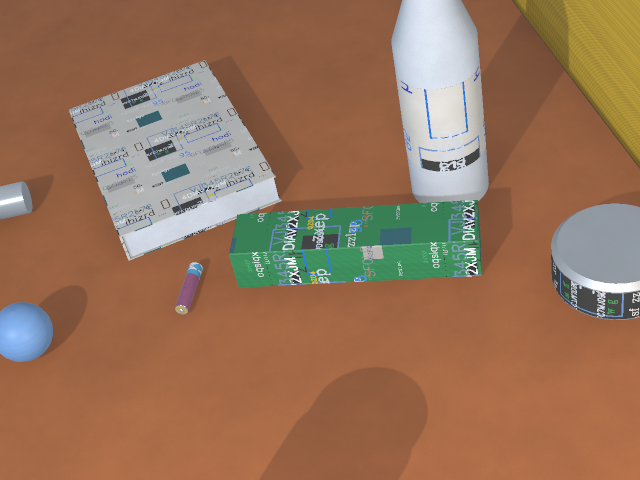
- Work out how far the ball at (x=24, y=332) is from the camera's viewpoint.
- 76.9 cm.
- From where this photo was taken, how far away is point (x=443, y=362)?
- 73.4 cm.
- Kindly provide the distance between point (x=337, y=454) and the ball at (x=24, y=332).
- 24.1 cm.
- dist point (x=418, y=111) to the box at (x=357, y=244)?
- 10.4 cm.
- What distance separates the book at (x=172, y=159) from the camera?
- 89.8 cm.
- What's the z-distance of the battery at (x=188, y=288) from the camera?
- 81.0 cm.
